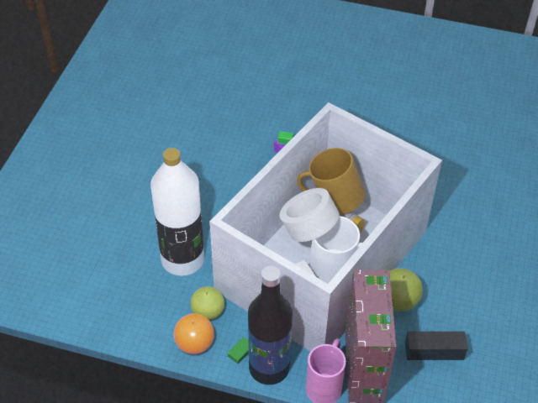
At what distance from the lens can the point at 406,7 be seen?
3.61 metres

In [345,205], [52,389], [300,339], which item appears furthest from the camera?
[52,389]

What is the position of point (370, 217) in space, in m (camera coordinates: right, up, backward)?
(0.213, -0.034, -1.935)

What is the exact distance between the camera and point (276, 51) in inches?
89.45

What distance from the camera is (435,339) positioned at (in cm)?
170.5

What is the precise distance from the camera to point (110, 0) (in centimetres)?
239.4

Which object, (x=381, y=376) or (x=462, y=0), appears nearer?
(x=381, y=376)

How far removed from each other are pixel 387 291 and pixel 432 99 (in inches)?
29.16

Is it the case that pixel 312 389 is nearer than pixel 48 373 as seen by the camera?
Yes

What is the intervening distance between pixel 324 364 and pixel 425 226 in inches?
15.77

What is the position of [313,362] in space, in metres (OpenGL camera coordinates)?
(0.079, -0.288, -1.647)

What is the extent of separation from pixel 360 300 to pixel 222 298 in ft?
1.03

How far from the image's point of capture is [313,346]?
5.610ft

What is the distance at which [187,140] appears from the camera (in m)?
2.08

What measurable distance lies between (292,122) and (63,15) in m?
1.76

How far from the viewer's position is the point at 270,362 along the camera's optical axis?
162.3 centimetres

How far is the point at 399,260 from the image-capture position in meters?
1.85
